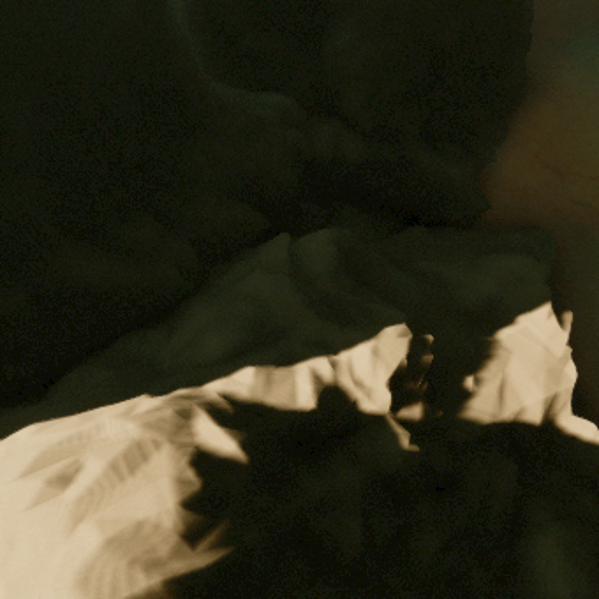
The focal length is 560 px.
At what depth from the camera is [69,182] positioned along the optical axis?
1625 centimetres

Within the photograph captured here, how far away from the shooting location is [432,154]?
21812 millimetres

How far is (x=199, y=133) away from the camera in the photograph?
19561 millimetres

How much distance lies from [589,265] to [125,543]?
1757cm

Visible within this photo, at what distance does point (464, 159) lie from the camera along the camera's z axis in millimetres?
22147

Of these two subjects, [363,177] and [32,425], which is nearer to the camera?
[32,425]

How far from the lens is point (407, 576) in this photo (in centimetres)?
965

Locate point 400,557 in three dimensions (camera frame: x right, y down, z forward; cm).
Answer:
(175, 426, 990)

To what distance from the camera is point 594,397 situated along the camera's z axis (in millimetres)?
15637

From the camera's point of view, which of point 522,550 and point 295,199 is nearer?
point 522,550

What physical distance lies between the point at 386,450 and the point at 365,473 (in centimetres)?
73

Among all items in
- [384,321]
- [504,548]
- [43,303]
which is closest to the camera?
[504,548]

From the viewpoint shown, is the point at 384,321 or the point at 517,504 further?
the point at 384,321

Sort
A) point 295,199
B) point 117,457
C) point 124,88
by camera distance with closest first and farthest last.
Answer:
point 117,457 → point 124,88 → point 295,199

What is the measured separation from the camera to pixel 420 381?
12770mm

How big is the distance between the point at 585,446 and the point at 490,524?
3894mm

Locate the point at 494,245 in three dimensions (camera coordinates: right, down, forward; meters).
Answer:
(6.49, -1.84, 18.12)

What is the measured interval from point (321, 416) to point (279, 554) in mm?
3279

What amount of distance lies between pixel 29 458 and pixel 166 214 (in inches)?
410

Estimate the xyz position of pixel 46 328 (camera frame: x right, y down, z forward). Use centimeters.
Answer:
(-652, 64, 1549)

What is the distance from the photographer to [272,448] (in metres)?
10.6

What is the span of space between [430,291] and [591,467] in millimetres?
5745

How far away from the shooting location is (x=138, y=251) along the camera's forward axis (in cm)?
1684
